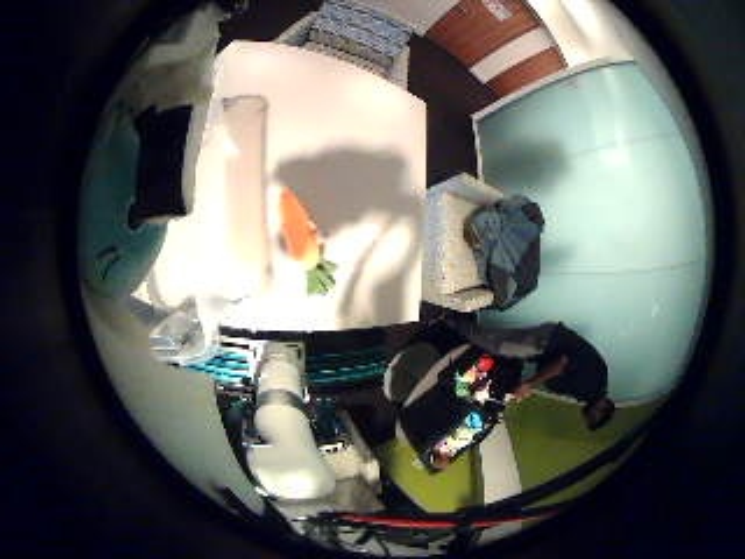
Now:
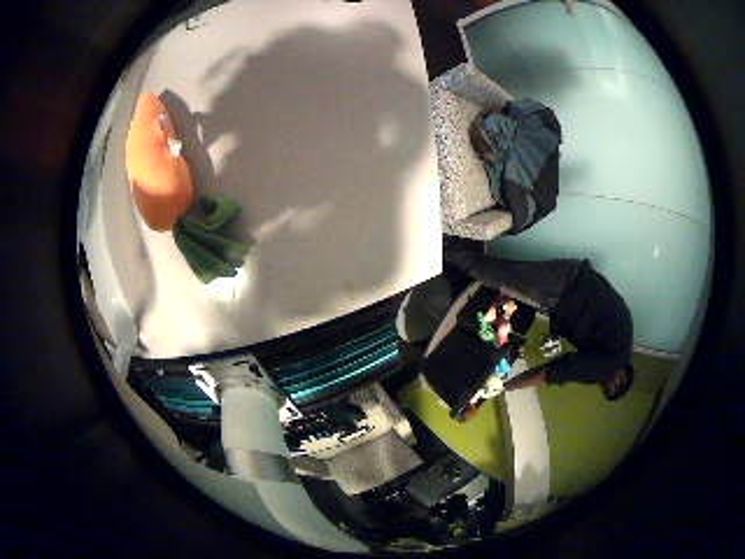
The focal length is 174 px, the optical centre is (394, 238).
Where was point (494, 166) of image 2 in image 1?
[482, 253]
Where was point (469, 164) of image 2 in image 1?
[459, 252]
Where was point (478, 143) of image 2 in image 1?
[469, 235]
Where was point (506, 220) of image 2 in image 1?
[487, 297]
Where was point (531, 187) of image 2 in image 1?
[513, 270]
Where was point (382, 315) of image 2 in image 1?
[379, 341]
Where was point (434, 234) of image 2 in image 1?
[415, 298]
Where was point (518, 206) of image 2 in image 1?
[499, 286]
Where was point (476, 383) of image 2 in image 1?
[445, 429]
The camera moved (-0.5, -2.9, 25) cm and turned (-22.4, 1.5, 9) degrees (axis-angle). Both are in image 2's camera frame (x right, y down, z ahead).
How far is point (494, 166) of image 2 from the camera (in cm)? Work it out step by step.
Same point in image 1: (482, 253)
Lens distortion: too large to triangulate
Depth ≈ 87.7 cm
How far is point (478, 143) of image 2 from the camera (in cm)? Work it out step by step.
Same point in image 1: (469, 235)
Lens distortion: too large to triangulate
Depth ≈ 75.9 cm
